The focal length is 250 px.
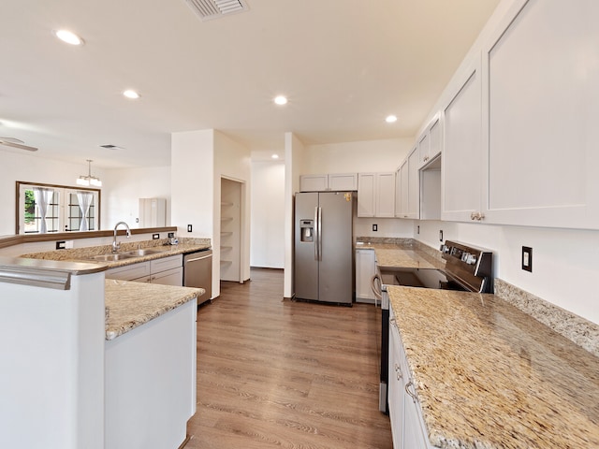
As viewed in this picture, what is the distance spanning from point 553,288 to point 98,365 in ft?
6.26

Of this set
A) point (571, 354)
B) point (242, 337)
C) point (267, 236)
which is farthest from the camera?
point (267, 236)

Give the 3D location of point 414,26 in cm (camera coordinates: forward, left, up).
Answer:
(172, -79, 137)

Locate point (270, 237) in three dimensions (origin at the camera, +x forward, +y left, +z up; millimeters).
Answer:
(6203, 736, -315)

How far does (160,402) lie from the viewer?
1.26 meters

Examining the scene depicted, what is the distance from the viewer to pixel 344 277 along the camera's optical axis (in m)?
3.73

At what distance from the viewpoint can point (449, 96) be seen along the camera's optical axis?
153 cm

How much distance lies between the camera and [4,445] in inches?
40.4

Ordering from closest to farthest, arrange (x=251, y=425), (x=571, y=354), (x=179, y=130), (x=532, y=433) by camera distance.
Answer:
(x=532, y=433) → (x=571, y=354) → (x=251, y=425) → (x=179, y=130)

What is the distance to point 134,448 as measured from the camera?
112cm

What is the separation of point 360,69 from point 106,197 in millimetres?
7975

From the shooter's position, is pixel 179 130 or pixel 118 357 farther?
pixel 179 130

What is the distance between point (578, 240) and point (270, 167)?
18.6ft

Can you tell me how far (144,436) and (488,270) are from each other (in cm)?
209

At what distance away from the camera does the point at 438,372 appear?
0.76 meters

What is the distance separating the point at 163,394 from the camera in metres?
1.28

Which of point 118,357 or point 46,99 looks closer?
point 118,357

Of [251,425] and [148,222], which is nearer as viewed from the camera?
[251,425]

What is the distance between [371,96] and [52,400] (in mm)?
3224

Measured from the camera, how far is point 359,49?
6.38ft

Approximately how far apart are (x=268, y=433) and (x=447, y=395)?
1.36 metres

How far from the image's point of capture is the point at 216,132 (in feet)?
12.6

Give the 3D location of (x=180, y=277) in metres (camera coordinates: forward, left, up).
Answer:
(3.28, 1.57, -0.70)
